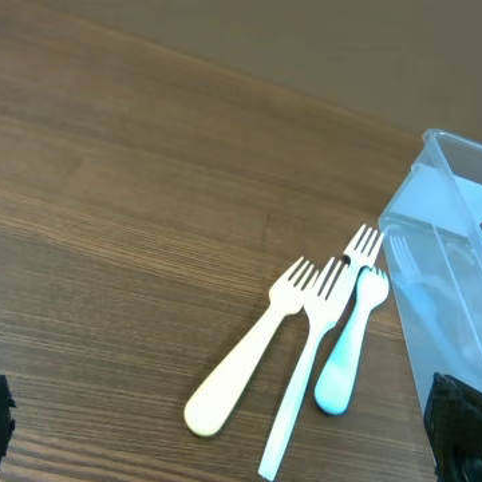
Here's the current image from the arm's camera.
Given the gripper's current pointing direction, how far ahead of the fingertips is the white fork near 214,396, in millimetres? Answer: 108 millimetres or so.
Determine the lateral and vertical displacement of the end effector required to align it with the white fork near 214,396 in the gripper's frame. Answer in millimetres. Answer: Move the gripper 3 millimetres left and 112 millimetres down.
